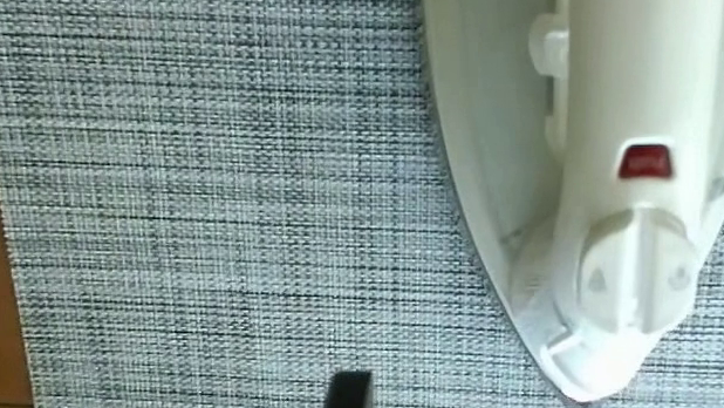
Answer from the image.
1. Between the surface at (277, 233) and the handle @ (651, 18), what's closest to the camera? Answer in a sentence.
Looking at the surface at (277, 233) and the handle @ (651, 18), what sits nearer the lens is the handle @ (651, 18).
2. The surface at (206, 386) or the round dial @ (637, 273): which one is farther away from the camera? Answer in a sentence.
Between the surface at (206, 386) and the round dial @ (637, 273), the greater distance from the camera belongs to the surface at (206, 386).
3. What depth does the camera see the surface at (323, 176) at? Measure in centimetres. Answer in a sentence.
From the look of it, the surface at (323, 176) is 32.5 centimeters from the camera.
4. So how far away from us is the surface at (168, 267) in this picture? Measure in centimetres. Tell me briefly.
The surface at (168, 267) sits 34.5 centimeters from the camera.
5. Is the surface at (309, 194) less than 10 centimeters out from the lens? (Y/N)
N.
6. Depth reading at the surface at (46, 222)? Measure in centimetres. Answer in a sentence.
Along the camera's viewing axis, the surface at (46, 222) is 34.9 centimeters out.
